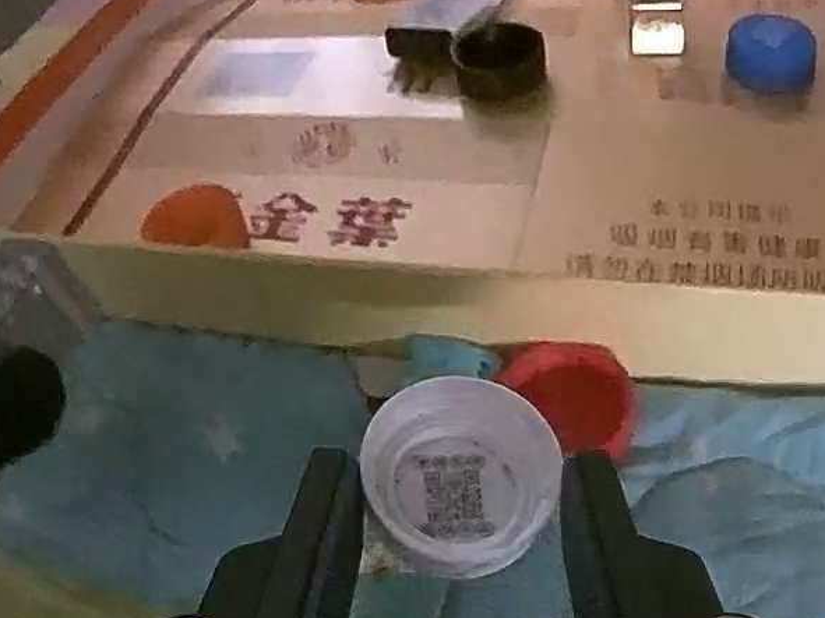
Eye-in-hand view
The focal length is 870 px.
Input: Would the camera flash's light be stronger by the time it reached the blue cap at (765, 53) than at the white cap at (455, 463)?
A: no
B: yes
Output: A
Input: When passing the blue cap at (765, 53) over to the white cap at (455, 463), does the object travel leftward in the photo?
A: yes
B: no
Output: A
Input: Cropping steadily from the right border, which object starts losing pixels first: the blue cap at (765, 53) or the white cap at (455, 463)?
A: the blue cap
B: the white cap
Output: A
